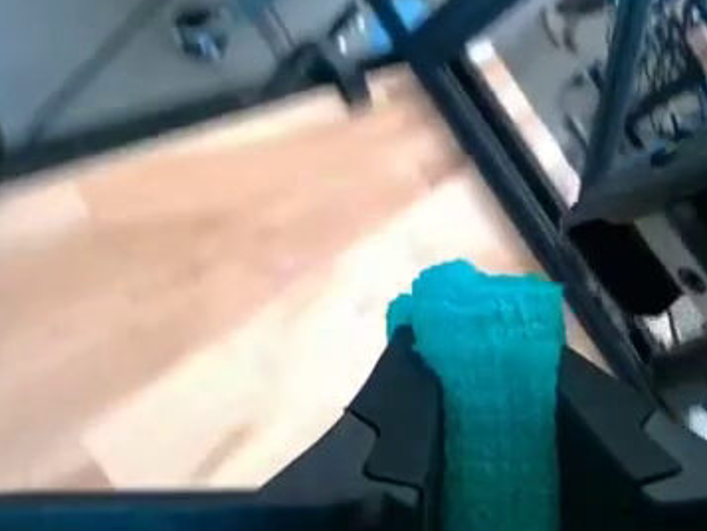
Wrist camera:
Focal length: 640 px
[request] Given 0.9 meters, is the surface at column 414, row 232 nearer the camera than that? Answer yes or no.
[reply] Yes.
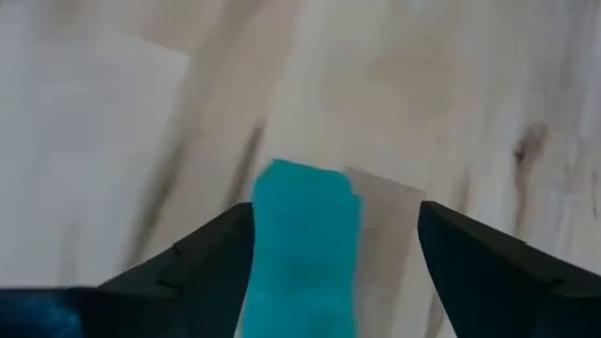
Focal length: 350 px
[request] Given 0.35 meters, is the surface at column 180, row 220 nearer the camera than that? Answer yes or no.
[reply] Yes.
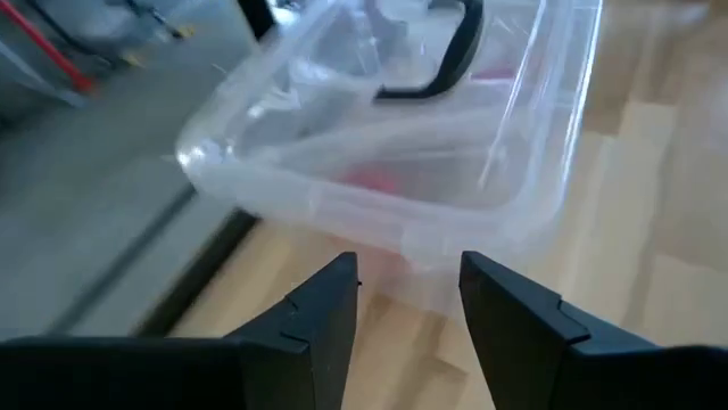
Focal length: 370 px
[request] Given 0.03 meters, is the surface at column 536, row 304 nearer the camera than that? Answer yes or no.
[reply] No.
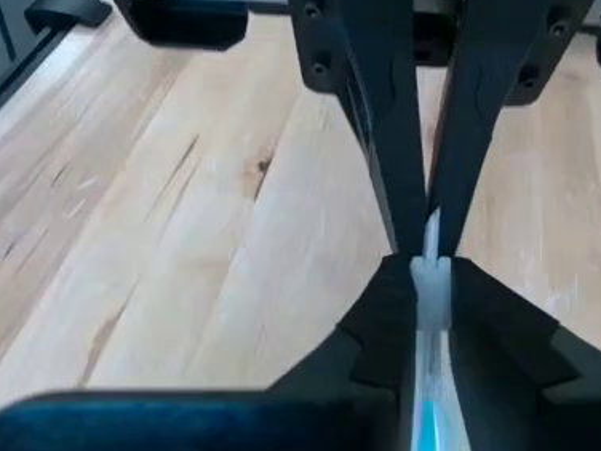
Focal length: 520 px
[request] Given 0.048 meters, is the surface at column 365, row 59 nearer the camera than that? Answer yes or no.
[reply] No.
